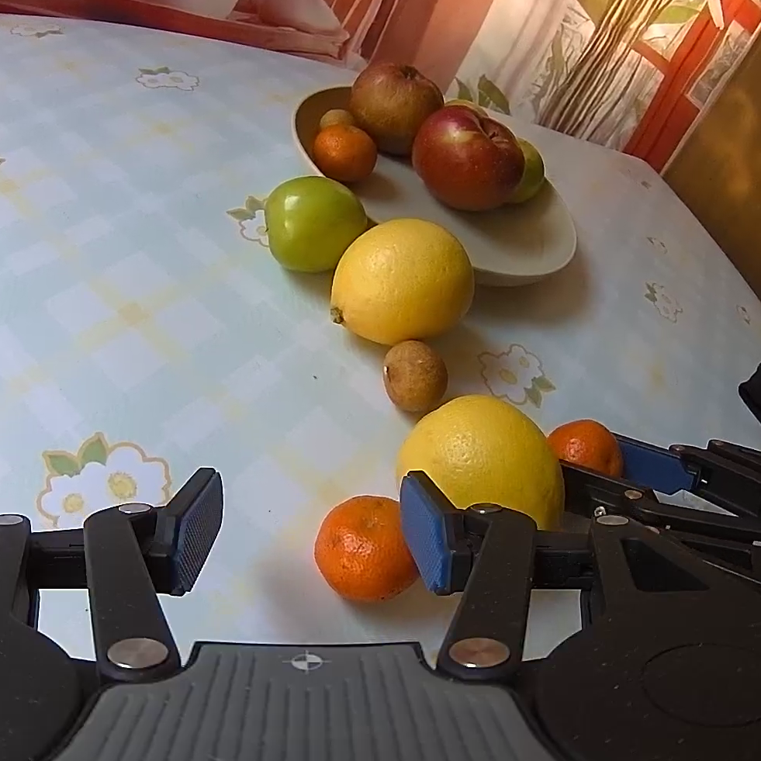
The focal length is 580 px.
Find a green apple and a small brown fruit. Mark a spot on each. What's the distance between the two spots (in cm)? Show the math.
Green apple: pixel (313, 217), depth: about 25.1 cm
Small brown fruit: pixel (416, 378), depth: about 22.9 cm
Gap in the image plane: about 8.0 cm
Depth gap = 25.1 - 22.9 = 2.2 cm
Straight-line distance = sqrt(gap in the image plane^2 + depth gap^2) = sqrt(8.0^2 + 2.2^2) = 8.3 cm
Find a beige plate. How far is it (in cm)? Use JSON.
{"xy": [515, 245], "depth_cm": 35.2}
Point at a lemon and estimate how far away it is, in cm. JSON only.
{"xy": [476, 444], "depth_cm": 18.5}
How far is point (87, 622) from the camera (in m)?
0.152
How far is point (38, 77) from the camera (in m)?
0.332
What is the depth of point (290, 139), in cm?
36.1
